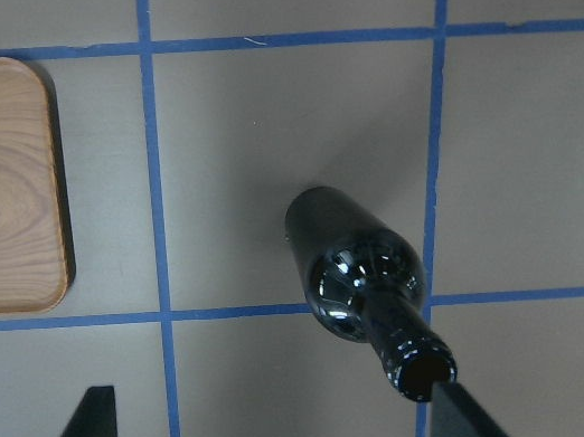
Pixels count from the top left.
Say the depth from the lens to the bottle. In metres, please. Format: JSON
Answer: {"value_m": 0.292}
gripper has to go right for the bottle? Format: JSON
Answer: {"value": true}
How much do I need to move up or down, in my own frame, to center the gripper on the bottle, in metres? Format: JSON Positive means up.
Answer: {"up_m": 0.009}
